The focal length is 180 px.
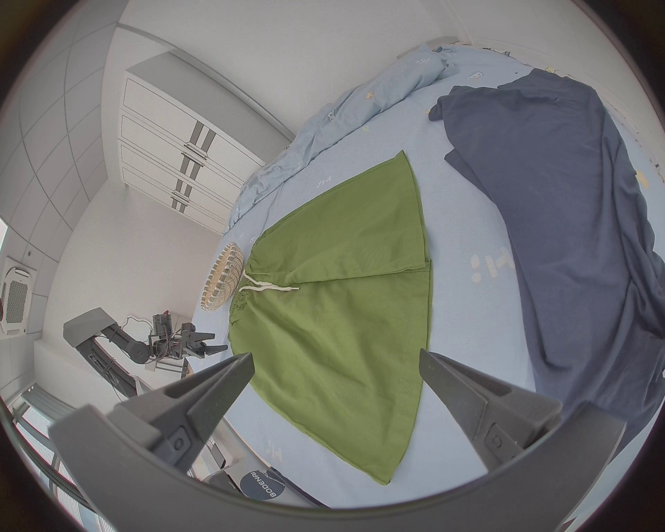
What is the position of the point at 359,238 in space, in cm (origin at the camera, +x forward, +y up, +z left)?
(25.9, 4.1, -4.1)

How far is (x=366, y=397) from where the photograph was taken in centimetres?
17.5

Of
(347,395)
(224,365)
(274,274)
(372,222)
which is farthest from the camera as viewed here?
(274,274)

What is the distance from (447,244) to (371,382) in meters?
0.19

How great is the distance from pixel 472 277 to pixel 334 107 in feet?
2.58

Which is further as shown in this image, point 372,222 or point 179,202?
point 179,202

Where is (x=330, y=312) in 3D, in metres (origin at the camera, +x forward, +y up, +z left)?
(0.245, -0.064, 0.001)

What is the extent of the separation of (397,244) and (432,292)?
0.07 metres

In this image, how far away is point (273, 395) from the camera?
0.851 feet

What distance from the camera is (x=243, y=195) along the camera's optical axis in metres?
1.00

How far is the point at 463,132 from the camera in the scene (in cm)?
21.9

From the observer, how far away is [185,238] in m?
2.38

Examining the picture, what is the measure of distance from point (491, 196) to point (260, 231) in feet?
2.26

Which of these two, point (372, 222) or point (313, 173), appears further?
point (313, 173)

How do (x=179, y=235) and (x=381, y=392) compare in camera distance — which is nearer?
(x=381, y=392)

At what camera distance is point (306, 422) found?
0.20m

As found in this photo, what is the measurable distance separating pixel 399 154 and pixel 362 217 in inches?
6.36

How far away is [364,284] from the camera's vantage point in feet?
0.80

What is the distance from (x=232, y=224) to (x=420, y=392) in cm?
137.2

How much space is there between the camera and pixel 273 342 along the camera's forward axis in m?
0.32

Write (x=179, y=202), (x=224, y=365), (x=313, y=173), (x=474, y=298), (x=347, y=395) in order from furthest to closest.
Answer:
(x=179, y=202) → (x=313, y=173) → (x=347, y=395) → (x=474, y=298) → (x=224, y=365)

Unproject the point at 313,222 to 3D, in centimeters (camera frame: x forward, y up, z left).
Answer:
(39.2, 9.7, 4.1)

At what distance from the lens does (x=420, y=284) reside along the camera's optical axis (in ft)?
0.65
